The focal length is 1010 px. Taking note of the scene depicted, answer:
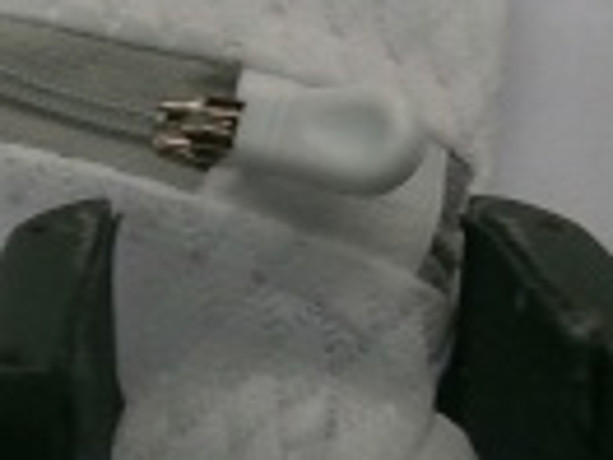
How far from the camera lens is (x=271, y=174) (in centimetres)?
10.0

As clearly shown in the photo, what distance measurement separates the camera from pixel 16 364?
0.069 m

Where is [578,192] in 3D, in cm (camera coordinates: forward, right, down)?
(12.1, 3.1, -0.4)

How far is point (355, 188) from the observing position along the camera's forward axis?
0.318ft

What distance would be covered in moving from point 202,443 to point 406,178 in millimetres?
32

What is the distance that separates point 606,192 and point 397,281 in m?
0.037

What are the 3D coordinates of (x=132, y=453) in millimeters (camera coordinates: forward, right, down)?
(93, -16, 21)

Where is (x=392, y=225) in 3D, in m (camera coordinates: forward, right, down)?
(0.099, 0.008, 0.000)

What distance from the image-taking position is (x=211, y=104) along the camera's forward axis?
105 mm

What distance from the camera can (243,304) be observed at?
0.321ft

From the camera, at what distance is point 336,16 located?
0.385ft

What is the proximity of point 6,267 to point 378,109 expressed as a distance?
38 mm

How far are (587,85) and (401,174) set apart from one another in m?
0.043

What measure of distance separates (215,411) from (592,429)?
3.7cm

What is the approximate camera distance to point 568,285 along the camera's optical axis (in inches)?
3.08

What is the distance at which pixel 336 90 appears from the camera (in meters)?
0.100

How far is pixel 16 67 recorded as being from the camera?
11.8 centimetres

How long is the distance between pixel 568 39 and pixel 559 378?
6.9 cm
